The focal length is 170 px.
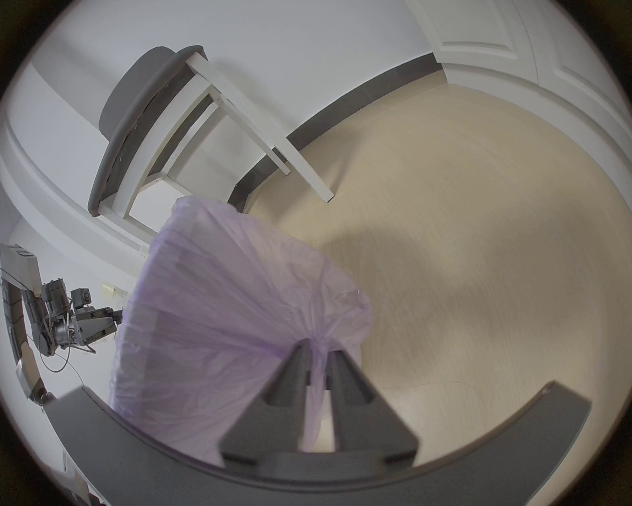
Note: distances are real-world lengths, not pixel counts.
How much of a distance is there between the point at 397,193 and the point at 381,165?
0.362 ft

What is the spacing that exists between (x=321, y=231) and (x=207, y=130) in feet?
1.790

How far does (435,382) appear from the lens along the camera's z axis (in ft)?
0.455

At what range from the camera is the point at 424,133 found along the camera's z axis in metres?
0.318

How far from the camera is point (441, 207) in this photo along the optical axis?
0.228 meters

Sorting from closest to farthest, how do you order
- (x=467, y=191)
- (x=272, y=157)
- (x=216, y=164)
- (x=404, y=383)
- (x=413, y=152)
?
1. (x=404, y=383)
2. (x=467, y=191)
3. (x=413, y=152)
4. (x=272, y=157)
5. (x=216, y=164)

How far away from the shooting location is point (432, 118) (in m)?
0.322

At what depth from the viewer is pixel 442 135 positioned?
0.282 m

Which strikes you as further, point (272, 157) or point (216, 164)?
point (216, 164)

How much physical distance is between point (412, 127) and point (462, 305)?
0.449m

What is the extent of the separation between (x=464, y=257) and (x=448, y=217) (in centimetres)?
6.9

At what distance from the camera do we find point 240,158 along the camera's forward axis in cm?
74.5

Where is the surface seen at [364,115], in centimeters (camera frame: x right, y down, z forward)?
(19.4, -54.6, 55.0)

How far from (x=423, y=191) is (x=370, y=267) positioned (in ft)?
0.551

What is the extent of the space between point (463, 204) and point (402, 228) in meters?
0.107

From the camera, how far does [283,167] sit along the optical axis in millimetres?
654

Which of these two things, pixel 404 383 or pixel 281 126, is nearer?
pixel 404 383

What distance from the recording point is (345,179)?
1.361ft

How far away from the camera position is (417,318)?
0.187 meters

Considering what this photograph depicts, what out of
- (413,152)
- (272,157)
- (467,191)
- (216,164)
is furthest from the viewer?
(216,164)

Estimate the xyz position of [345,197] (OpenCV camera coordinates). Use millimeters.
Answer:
(68, -129, 381)

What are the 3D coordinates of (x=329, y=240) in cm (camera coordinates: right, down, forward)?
(2.8, -2.6, 34.6)

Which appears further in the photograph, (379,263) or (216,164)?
(216,164)
